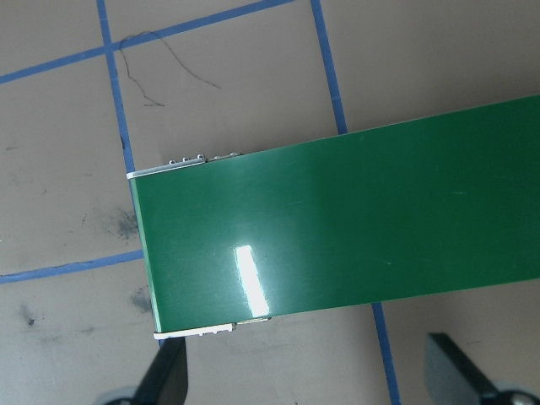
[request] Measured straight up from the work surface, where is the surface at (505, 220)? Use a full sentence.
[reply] Relative to the work surface, the height of the surface at (505, 220) is 2.3 in.
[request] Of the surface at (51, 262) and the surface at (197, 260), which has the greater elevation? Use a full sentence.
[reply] Of the surface at (51, 262) and the surface at (197, 260), the surface at (197, 260) is higher.
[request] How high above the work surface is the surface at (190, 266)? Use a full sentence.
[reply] Relative to the work surface, the height of the surface at (190, 266) is 2.5 in.
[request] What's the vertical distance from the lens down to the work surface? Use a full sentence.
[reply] The lens's height over the work surface is 16.6 in.
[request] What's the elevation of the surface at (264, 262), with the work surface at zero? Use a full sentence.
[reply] Measured up from the work surface, the surface at (264, 262) is at 2.5 in.
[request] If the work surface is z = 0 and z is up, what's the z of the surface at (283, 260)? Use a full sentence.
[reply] The surface at (283, 260) is 2.4 in above the work surface.
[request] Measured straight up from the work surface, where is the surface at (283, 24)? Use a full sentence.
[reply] Measured up from the work surface, the surface at (283, 24) is at 0.0 in.
